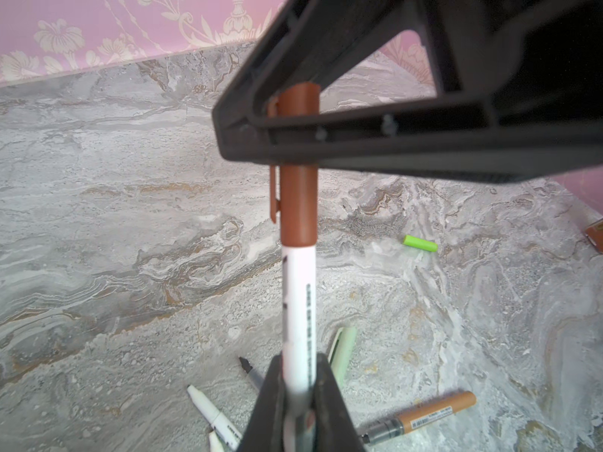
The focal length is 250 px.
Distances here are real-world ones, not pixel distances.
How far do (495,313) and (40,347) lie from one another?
425 mm

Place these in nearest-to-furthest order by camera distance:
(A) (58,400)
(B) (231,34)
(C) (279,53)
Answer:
(C) (279,53), (A) (58,400), (B) (231,34)

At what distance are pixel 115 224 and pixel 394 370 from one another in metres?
0.296

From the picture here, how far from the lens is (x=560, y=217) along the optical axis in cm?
40.2

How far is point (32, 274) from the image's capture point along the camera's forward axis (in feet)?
0.701

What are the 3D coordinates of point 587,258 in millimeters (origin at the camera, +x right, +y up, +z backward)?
(411, -44, -366)

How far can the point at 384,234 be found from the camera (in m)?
0.312

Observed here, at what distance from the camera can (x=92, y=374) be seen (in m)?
0.190

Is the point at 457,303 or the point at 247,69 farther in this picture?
the point at 457,303

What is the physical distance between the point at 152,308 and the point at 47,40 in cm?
37.5

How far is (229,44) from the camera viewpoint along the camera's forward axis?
459 mm

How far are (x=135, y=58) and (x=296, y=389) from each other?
490 mm

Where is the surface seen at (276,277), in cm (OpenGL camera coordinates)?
(-2.5, -4.8, -25.6)

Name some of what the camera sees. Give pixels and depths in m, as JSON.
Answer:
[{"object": "white pen", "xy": [297, 305], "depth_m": 0.075}, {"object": "brown cap", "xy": [297, 203], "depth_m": 0.072}]

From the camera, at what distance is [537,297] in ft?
1.021

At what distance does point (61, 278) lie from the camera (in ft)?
0.711

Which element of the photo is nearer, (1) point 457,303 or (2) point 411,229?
(1) point 457,303

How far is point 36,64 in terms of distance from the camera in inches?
13.28
